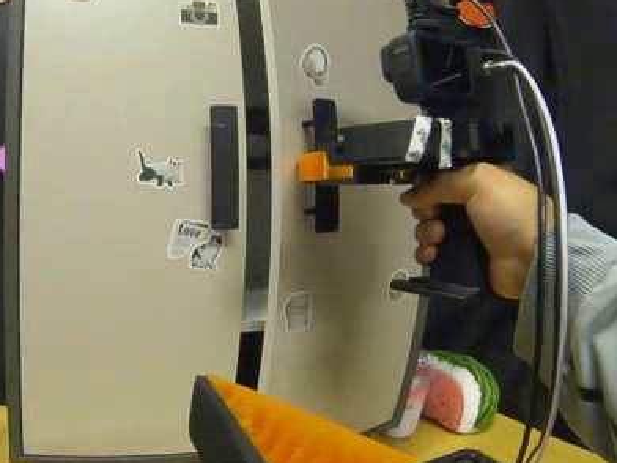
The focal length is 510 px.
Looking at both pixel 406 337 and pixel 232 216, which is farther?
pixel 406 337

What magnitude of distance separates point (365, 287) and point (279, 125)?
0.238m

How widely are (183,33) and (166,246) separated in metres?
0.265

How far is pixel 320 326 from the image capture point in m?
0.530

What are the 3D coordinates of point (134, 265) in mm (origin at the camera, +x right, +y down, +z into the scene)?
(-180, 42, 507)

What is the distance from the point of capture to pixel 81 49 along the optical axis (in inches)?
17.77

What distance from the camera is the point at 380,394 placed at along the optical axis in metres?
0.644

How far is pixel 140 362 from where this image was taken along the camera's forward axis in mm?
527

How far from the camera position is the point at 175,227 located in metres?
0.521

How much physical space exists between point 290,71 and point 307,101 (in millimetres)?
36

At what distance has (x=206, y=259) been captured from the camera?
54.3 centimetres

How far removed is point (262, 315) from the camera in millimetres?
585

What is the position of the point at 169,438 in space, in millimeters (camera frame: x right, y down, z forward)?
(-139, 288, 558)

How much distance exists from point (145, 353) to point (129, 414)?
0.301ft

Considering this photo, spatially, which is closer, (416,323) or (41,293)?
(41,293)

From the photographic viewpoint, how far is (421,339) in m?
0.691

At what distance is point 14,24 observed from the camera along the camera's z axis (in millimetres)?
415

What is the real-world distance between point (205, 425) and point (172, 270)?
15.63 inches

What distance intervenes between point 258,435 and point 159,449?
20.13 inches

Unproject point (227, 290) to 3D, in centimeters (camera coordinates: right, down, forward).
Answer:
(-8.8, 7.4, 56.0)

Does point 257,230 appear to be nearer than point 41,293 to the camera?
No
